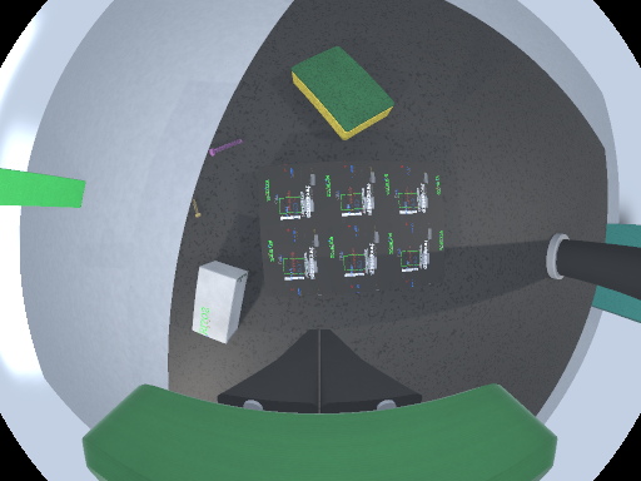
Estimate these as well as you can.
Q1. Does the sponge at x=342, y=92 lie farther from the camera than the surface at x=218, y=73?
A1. No

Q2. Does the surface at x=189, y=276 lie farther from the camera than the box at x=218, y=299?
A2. Yes

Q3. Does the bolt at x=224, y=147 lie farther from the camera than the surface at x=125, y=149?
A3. No

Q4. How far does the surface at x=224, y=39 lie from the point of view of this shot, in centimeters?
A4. The depth is 110.1cm.

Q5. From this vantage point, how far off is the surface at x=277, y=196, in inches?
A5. Roughly 9.1in from the viewpoint.

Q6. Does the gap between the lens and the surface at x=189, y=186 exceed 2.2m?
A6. No

